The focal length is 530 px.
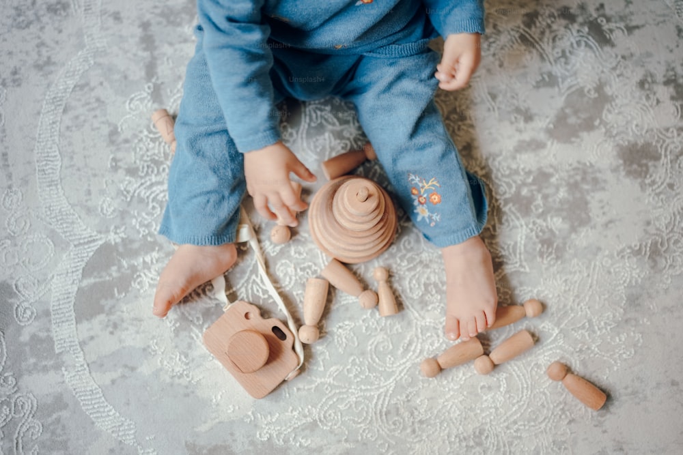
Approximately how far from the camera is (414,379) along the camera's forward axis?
791 millimetres

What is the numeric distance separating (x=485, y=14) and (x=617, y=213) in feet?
1.29

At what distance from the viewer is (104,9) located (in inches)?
34.7

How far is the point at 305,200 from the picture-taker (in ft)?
2.75

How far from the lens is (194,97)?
74 centimetres

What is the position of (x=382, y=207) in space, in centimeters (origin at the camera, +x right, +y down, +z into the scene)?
(6, -3, 72)

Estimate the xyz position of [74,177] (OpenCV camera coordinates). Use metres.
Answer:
(-0.42, -0.08, 0.84)

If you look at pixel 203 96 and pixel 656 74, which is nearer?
pixel 203 96

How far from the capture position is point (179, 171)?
74cm

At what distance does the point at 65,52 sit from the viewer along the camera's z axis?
0.87m

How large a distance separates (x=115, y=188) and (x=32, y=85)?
0.23m

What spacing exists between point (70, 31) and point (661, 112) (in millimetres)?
986

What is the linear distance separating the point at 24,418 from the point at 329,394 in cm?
45

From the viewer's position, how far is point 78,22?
2.88 feet

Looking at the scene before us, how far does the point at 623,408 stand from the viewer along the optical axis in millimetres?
799

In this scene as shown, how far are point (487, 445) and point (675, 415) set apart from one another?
0.96 ft

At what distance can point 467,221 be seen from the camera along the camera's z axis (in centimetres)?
76

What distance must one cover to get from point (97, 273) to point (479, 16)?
67cm

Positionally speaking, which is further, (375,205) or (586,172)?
(586,172)

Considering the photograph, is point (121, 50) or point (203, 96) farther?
point (121, 50)

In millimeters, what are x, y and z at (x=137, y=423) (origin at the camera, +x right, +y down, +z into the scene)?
(-300, 289, 777)
